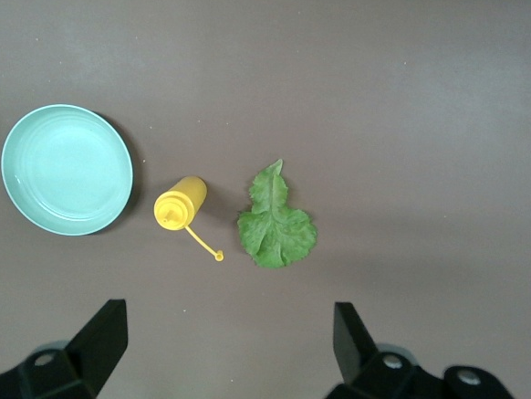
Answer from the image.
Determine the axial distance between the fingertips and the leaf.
Roughly 38.2 centimetres
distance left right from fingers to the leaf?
4.7 centimetres right
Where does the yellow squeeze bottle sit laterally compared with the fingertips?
7.9 centimetres left
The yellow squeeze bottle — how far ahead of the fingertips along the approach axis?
Roughly 24.2 centimetres
